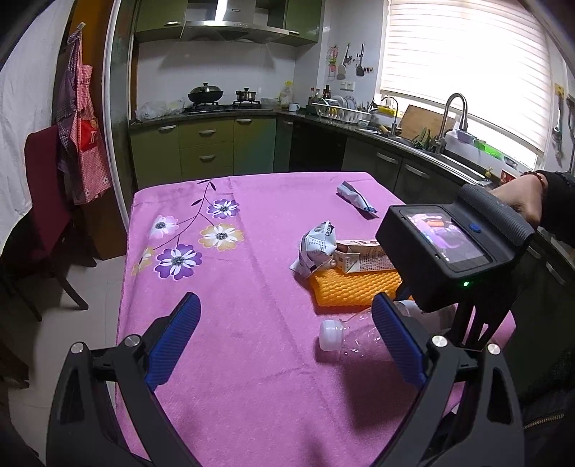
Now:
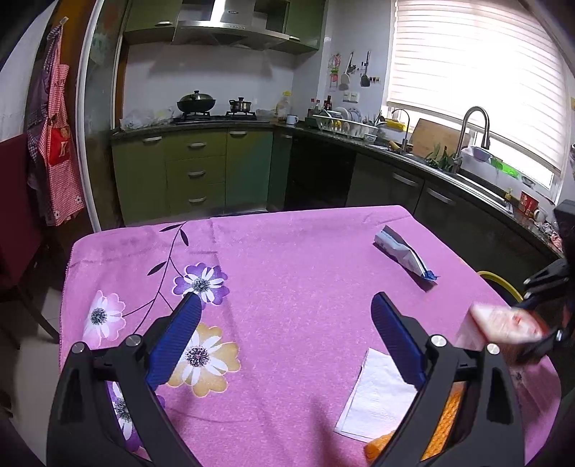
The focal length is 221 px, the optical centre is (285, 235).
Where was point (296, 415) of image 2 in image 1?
[270, 259]
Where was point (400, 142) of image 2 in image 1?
[390, 126]
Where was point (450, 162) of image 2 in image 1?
[433, 143]
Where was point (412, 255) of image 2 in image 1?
[359, 198]
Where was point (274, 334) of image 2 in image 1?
[263, 228]
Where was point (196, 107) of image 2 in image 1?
[205, 98]
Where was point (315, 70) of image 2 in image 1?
[314, 61]
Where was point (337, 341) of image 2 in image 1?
[298, 232]
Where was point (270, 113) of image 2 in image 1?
[273, 101]
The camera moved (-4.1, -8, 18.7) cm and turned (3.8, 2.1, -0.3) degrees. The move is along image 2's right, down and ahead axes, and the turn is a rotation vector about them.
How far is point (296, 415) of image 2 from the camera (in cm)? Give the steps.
Match in image 1: (270, 259)
Lens distortion: too large to triangulate
Depth by eye: about 12.6 cm
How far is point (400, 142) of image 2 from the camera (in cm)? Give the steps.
Match in image 1: (390, 126)
Lens distortion: too large to triangulate
Depth by eye: about 128.9 cm
